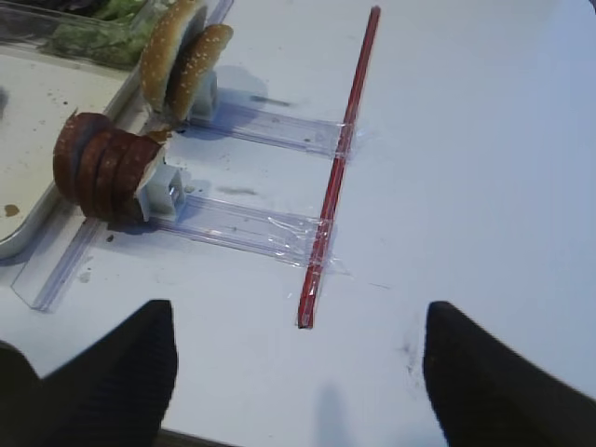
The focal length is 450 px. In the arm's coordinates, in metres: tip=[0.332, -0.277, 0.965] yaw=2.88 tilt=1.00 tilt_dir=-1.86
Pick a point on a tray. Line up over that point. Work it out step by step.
Tray: at (23, 234)
Where the gripper would land: (285, 442)
Gap right in the image ≈ -0.178 m
Gap up in the image ≈ 0.123 m
Image right, in the arm's axes = (cos(yaw), sin(yaw)) = (cos(2.88), sin(2.88)) = (-0.966, 0.259)
Image up, in the arm's axes = (-sin(yaw), cos(yaw)) = (-0.259, -0.966)
Move = gap right * image right + gap up * image up = -0.178 * (-0.966, 0.259) + 0.123 * (-0.259, -0.966) = (0.140, -0.165) m
Target = tip + move = (0.332, -0.277) + (0.140, -0.165) = (0.472, -0.442) m
Distance to move = sqrt(0.140^2 + (-0.165)^2) = 0.216 m
Lined up before moving (within 0.02 m)? 0.216 >= 0.02, so no
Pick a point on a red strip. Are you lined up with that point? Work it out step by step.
Red strip: at (337, 163)
Where the gripper would land: (285, 442)
Gap right in the image ≈ 0.040 m
Gap up in the image ≈ 0.213 m
Image right, in the arm's axes = (cos(yaw), sin(yaw)) = (cos(2.88), sin(2.88)) = (-0.966, 0.259)
Image up, in the arm's axes = (-sin(yaw), cos(yaw)) = (-0.259, -0.966)
Move = gap right * image right + gap up * image up = 0.040 * (-0.966, 0.259) + 0.213 * (-0.259, -0.966) = (-0.094, -0.195) m
Target = tip + move = (0.332, -0.277) + (-0.094, -0.195) = (0.238, -0.472) m
Distance to move = sqrt((-0.094)^2 + (-0.195)^2) = 0.216 m
Lined up (within 0.02 m)? 0.216 >= 0.02, so no
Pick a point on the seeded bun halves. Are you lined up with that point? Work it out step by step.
Seeded bun halves: at (182, 58)
Where the gripper would land: (285, 442)
Gap right in the image ≈ -0.081 m
Gap up in the image ≈ 0.240 m
Image right, in the arm's axes = (cos(yaw), sin(yaw)) = (cos(2.88), sin(2.88)) = (-0.966, 0.259)
Image up, in the arm's axes = (-sin(yaw), cos(yaw)) = (-0.259, -0.966)
Move = gap right * image right + gap up * image up = -0.081 * (-0.966, 0.259) + 0.240 * (-0.259, -0.966) = (0.016, -0.253) m
Target = tip + move = (0.332, -0.277) + (0.016, -0.253) = (0.348, -0.530) m
Distance to move = sqrt(0.016^2 + (-0.253)^2) = 0.254 m
Lined up (within 0.02 m)? 0.254 >= 0.02, so no
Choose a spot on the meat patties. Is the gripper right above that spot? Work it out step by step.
Meat patties: at (103, 168)
Where the gripper would land: (285, 442)
Gap right in the image ≈ -0.119 m
Gap up in the image ≈ 0.148 m
Image right, in the arm's axes = (cos(yaw), sin(yaw)) = (cos(2.88), sin(2.88)) = (-0.966, 0.259)
Image up, in the arm's axes = (-sin(yaw), cos(yaw)) = (-0.259, -0.966)
Move = gap right * image right + gap up * image up = -0.119 * (-0.966, 0.259) + 0.148 * (-0.259, -0.966) = (0.077, -0.174) m
Target = tip + move = (0.332, -0.277) + (0.077, -0.174) = (0.409, -0.451) m
Distance to move = sqrt(0.077^2 + (-0.174)^2) = 0.190 m
Lined up (within 0.02 m)? 0.190 >= 0.02, so no
